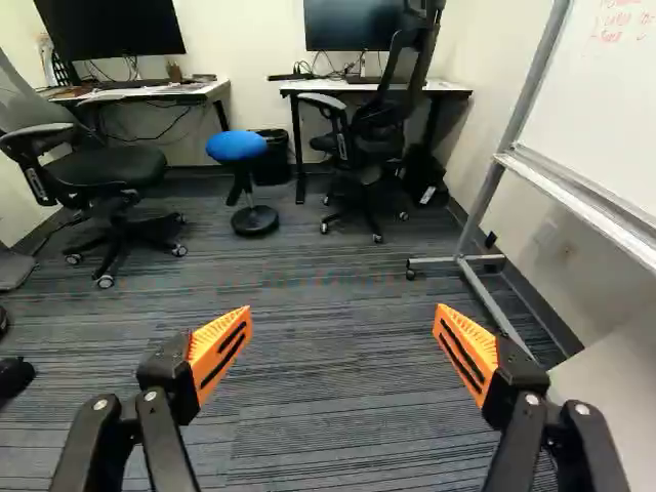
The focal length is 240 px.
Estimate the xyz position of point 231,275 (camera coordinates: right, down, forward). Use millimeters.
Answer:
(-598, 106, 1385)

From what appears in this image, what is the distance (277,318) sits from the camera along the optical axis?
117.2 cm

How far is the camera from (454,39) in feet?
5.760

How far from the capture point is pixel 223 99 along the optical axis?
1939 mm

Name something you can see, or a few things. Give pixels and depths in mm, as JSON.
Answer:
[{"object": "carpet", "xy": [308, 388], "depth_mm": 937}, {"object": "blue stool", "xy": [235, 146], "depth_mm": 1252}, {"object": "black chair", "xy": [374, 127], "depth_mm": 1285}]

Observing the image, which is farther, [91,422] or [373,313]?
[373,313]

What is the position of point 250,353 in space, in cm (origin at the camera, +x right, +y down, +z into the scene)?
(-36.7, 41.2, 104.0)

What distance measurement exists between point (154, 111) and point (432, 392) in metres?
2.728

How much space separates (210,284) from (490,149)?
5.910ft

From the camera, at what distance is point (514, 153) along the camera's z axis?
0.921 m

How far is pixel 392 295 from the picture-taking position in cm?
128.4

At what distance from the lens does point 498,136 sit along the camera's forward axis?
138.5 centimetres

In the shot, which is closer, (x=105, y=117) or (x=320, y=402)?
(x=320, y=402)

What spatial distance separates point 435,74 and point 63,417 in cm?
293.8

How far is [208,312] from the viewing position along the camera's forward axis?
1194 millimetres

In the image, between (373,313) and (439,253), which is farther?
(439,253)

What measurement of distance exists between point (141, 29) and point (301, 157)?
1264 millimetres

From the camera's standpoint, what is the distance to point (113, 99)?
1353 mm
